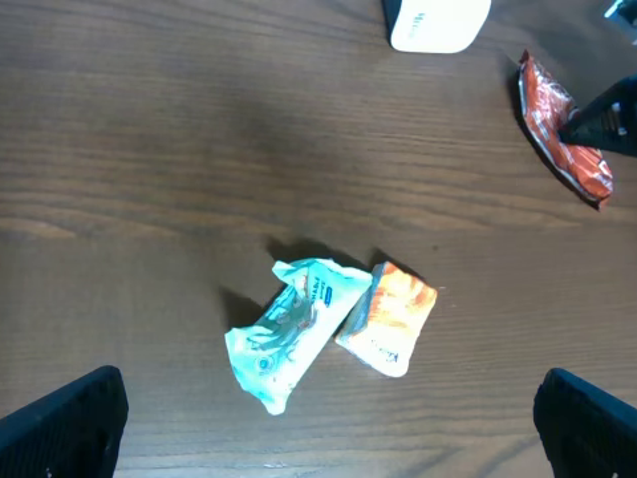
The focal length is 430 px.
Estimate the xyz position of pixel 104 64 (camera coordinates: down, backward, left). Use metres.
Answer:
(-0.148, -0.366, 0.181)

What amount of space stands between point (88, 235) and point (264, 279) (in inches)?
5.37

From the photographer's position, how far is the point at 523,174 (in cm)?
42.0

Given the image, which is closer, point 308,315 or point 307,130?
point 308,315

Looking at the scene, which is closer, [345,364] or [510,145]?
[345,364]

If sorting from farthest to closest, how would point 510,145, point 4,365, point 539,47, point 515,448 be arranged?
point 539,47
point 510,145
point 515,448
point 4,365

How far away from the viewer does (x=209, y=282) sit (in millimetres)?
335

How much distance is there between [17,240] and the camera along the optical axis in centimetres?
31.7

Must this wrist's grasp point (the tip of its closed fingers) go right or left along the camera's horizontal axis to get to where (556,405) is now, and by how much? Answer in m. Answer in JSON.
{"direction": "right", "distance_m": 0.048}

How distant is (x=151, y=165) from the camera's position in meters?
0.351

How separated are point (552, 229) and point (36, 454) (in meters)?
0.437

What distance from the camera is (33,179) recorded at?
331mm

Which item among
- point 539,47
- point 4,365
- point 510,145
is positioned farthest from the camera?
point 539,47

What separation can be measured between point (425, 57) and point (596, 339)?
317mm

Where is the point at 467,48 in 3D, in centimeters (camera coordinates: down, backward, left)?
(-20.1, -44.9, -15.8)

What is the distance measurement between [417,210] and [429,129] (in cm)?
8.6

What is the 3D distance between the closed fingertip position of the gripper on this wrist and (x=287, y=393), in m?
0.220

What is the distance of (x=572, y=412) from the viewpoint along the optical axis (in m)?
0.081

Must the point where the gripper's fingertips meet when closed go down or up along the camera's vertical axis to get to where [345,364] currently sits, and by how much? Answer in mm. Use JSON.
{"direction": "down", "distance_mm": 65}

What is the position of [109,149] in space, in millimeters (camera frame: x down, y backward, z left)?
(-72, -348, 167)

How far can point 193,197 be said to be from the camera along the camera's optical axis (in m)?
0.351

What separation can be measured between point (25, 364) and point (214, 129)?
0.733ft

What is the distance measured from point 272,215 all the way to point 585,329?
0.995 ft

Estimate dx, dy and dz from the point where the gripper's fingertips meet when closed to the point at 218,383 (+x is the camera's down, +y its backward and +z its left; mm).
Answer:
(72, -223, 75)

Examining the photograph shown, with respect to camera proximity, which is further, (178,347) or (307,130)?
(307,130)

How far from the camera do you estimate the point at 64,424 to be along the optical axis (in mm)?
78

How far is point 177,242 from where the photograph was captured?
13.34 inches
